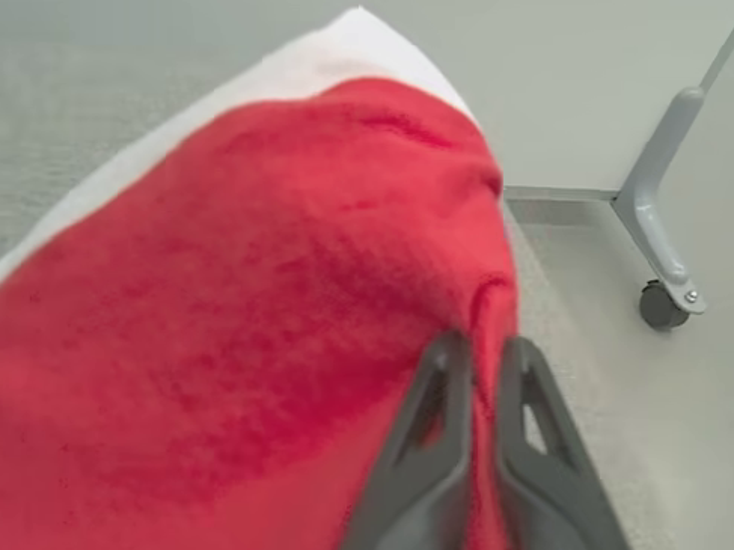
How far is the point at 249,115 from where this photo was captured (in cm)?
11.6

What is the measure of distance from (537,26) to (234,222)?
69.6 cm

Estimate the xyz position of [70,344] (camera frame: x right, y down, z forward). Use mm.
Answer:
(-49, 12, 130)

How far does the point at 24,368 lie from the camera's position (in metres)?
0.134

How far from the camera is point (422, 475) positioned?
0.074 metres

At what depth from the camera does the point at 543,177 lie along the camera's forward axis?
2.933 feet

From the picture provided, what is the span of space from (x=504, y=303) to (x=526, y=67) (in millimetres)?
727

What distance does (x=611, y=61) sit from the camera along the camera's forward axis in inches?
31.04

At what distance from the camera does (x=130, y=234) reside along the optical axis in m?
0.124

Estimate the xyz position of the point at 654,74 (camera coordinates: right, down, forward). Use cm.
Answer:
(32.4, -22.7, 81.5)

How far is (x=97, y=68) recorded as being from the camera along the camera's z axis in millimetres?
346

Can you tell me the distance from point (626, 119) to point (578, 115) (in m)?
0.070

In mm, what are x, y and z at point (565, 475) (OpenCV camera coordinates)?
(20, 20, 72)

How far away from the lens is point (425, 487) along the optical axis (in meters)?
0.072

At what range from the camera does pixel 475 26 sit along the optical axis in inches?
28.38
